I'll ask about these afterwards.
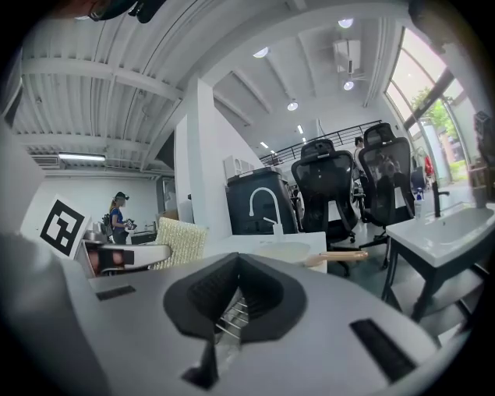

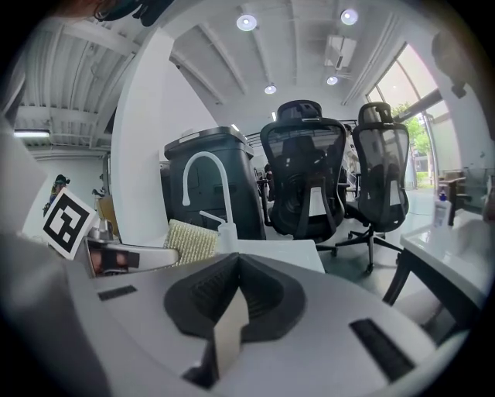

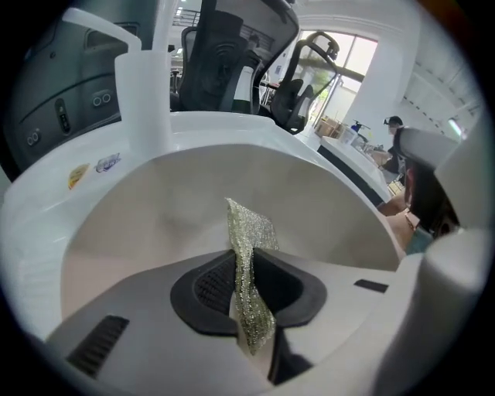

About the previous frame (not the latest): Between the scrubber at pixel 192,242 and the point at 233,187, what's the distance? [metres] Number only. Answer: 0.45
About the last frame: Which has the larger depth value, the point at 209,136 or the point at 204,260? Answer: point at 209,136
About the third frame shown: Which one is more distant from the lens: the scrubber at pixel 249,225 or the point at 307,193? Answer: point at 307,193
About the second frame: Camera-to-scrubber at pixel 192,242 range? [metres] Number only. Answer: 0.18
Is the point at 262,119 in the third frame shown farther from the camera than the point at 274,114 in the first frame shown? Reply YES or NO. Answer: NO.
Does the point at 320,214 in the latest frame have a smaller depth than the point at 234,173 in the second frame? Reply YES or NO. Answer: YES.
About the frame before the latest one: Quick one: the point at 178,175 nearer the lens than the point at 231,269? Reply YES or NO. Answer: NO.
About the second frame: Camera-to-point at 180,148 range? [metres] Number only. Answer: 0.60
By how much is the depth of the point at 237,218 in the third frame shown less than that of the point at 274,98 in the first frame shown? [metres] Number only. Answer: 4.33
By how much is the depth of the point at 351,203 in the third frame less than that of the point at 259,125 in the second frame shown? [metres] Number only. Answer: 4.87
